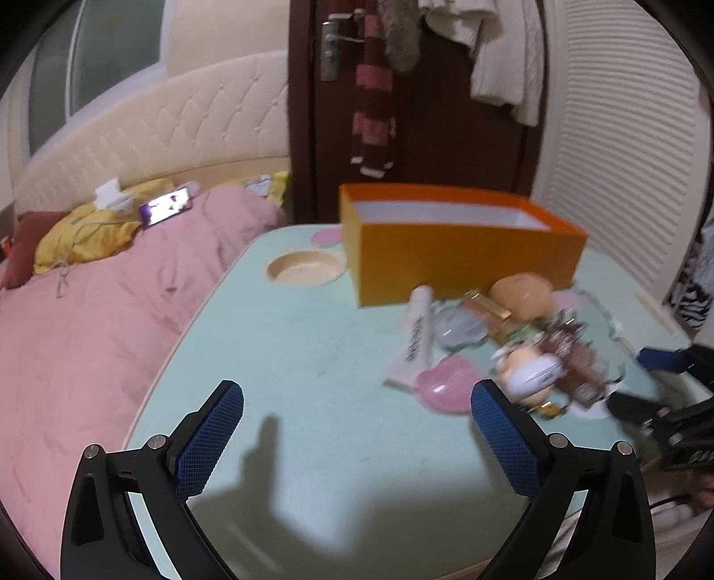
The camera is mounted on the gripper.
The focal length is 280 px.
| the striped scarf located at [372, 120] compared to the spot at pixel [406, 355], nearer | The spot at pixel [406, 355]. |
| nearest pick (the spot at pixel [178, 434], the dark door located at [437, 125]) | The spot at pixel [178, 434]. |
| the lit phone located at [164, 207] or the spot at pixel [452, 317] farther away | The lit phone located at [164, 207]. |
